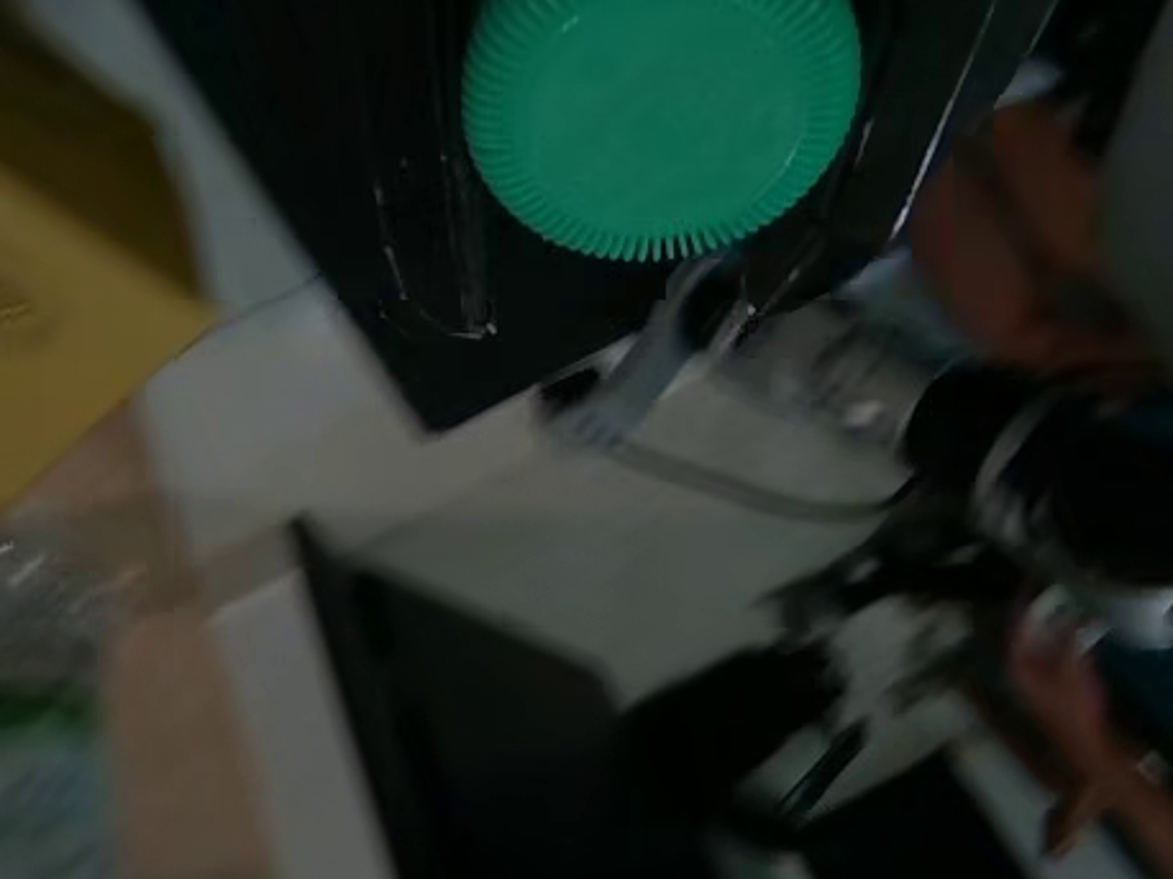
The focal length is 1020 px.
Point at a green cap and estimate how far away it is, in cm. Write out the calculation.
Pixel: (662, 37)
Edge pixels: (469, 34), (856, 34)
Size in the image = 856 - 469 = 387 px
True size ≈ 2.6 cm
Distance = focal length · true size / size in the image = 1020 · 2.6 / 387 = 6.9 cm
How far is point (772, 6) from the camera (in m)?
0.06
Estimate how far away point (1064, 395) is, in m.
0.36
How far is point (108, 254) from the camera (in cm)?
15.5
